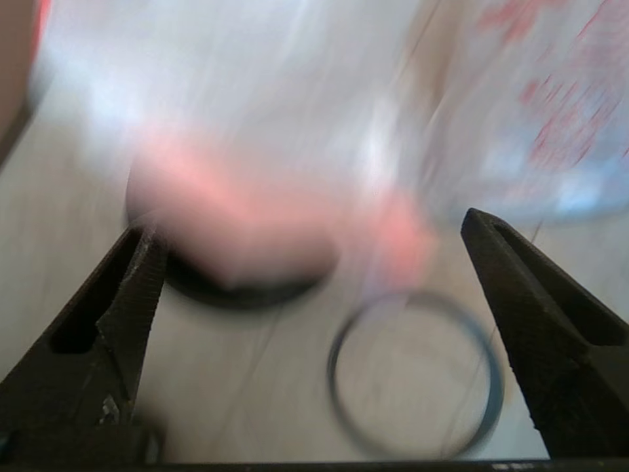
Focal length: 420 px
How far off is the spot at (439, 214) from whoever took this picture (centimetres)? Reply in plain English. Its depth is about 64.9cm.
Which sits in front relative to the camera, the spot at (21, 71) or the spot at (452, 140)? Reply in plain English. The spot at (452, 140) is the nearer one.
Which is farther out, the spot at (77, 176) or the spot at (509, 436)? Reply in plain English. The spot at (77, 176), it's more distant.
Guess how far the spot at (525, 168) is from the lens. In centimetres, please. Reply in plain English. 60.9cm from the camera.
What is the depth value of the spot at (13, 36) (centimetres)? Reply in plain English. Roughly 69.4cm from the viewpoint.
